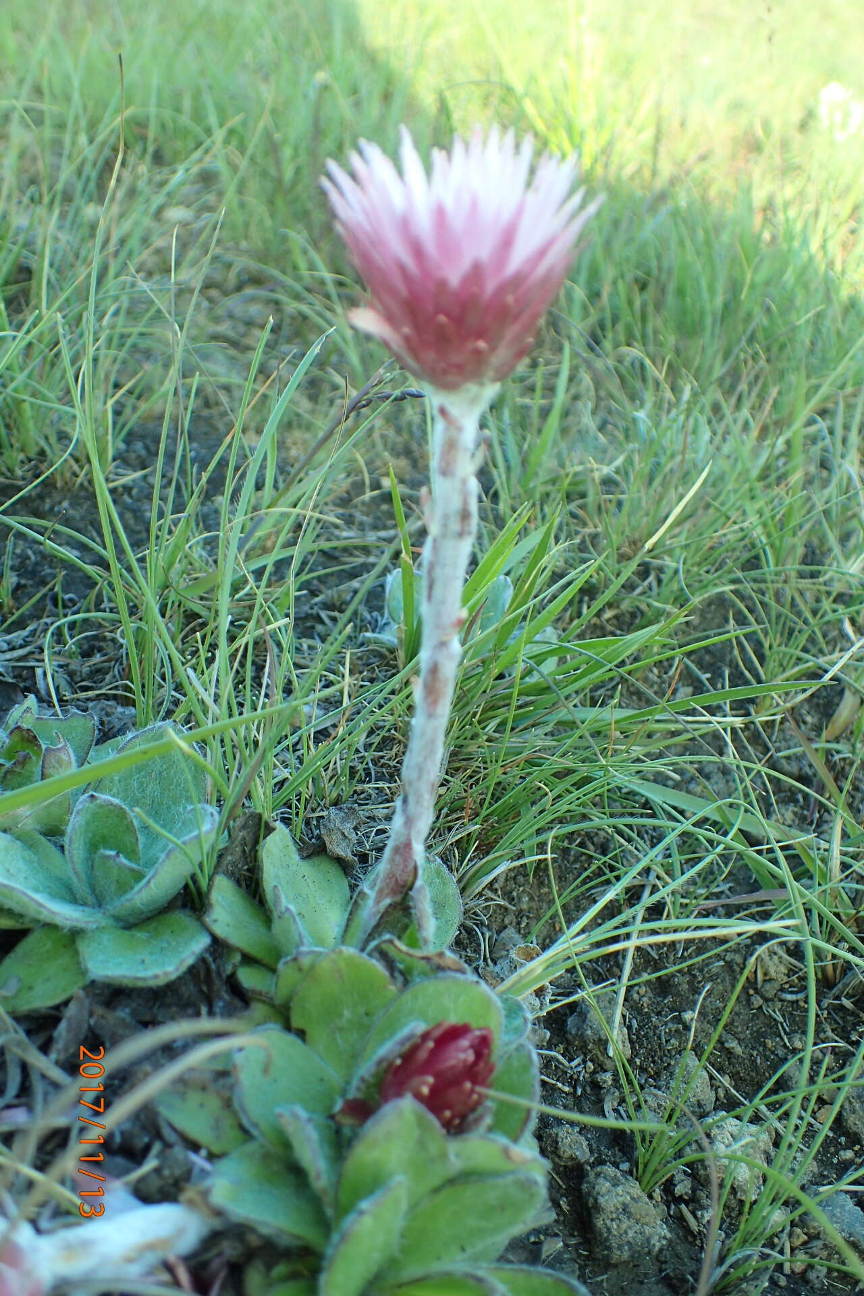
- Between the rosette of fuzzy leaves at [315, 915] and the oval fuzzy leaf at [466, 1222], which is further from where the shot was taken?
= rosette of fuzzy leaves
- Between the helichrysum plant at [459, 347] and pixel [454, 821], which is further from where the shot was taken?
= pixel [454, 821]
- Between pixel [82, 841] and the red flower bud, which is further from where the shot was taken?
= pixel [82, 841]
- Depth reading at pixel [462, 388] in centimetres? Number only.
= 15.0
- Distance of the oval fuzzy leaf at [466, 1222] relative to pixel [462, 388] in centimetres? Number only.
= 10.0
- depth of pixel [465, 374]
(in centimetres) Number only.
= 14.8
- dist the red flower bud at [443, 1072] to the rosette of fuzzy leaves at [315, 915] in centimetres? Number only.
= 4.3
